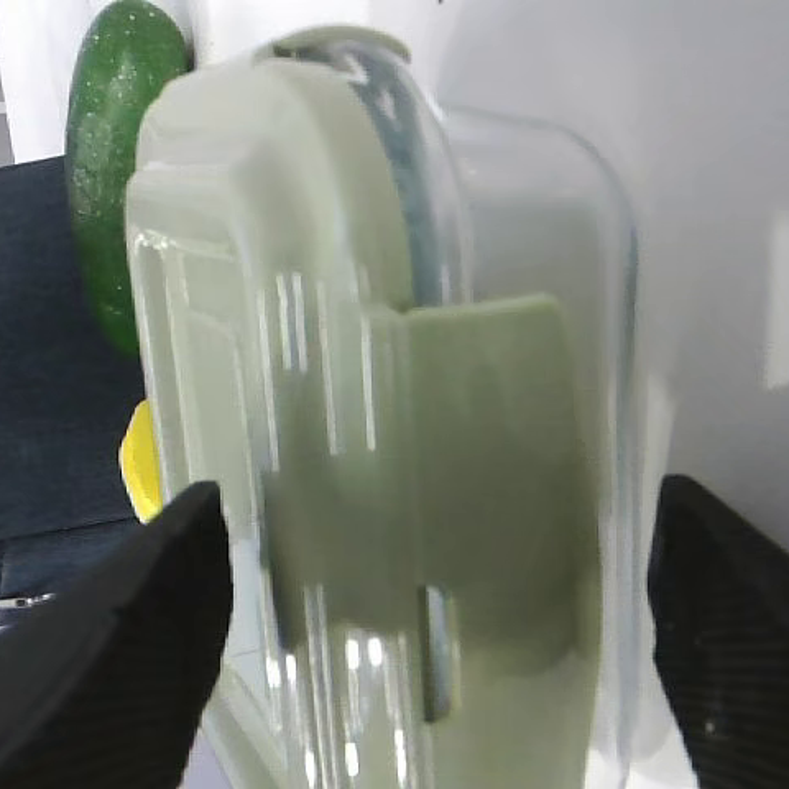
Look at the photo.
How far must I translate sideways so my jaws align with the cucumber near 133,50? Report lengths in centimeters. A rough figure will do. Just about 10 cm to the left.
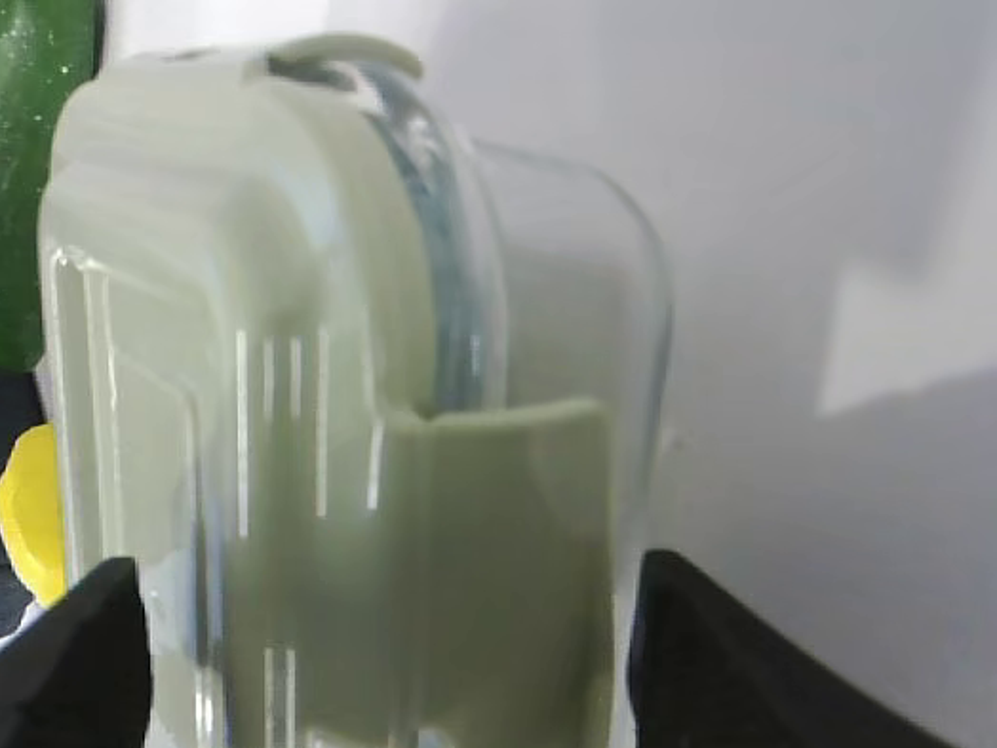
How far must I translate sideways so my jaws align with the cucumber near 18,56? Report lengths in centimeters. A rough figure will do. Just about 10 cm to the left.
